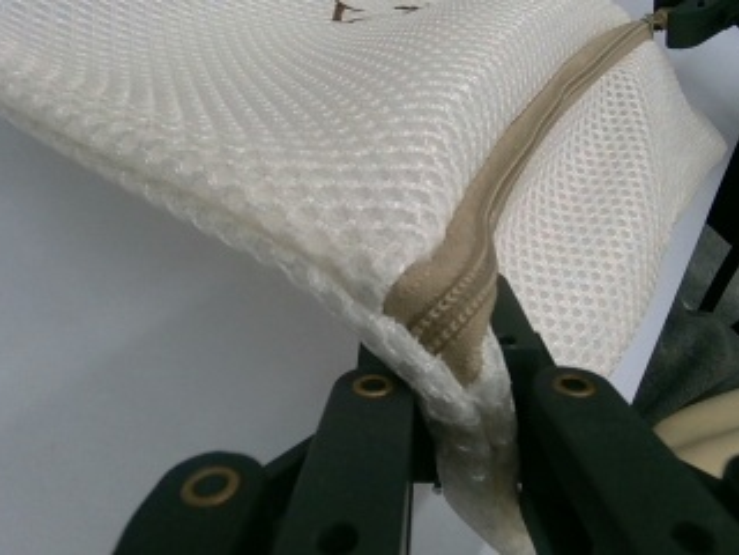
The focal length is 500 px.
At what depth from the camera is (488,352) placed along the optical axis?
0.077 m

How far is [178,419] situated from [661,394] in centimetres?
23.6

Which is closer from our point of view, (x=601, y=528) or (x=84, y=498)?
(x=601, y=528)

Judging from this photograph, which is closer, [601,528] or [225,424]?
[601,528]

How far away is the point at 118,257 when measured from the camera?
11.8cm

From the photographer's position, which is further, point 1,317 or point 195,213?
point 1,317

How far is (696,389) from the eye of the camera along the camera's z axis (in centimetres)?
24.8

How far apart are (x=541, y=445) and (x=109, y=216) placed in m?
0.108

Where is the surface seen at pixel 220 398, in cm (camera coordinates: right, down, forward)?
(-3.3, 2.7, 11.2)

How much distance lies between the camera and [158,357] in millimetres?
112

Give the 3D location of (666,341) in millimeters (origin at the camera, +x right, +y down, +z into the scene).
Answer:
(154, 33, 251)

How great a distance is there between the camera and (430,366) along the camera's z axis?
74 millimetres

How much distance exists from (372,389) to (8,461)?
0.071 m

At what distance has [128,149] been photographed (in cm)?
8.7

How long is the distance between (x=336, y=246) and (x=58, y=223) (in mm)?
76

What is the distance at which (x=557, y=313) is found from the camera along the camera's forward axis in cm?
11.2

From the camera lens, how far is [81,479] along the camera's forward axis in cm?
9.6
